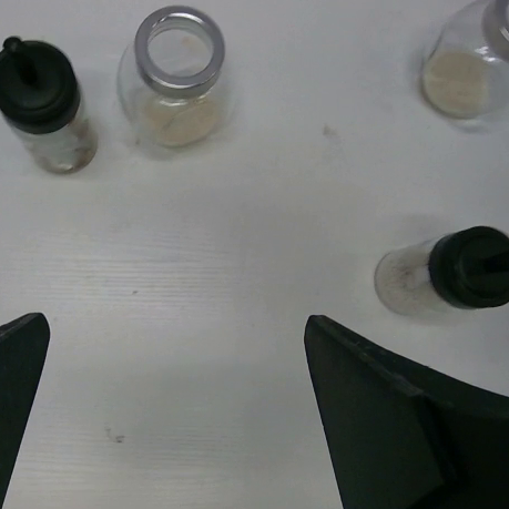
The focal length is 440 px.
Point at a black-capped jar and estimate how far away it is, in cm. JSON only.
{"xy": [33, 85], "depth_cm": 30.3}
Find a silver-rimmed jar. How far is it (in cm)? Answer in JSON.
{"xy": [173, 91], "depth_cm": 32.8}
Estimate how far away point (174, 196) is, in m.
0.415
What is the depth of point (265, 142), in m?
0.432
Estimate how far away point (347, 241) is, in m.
0.424
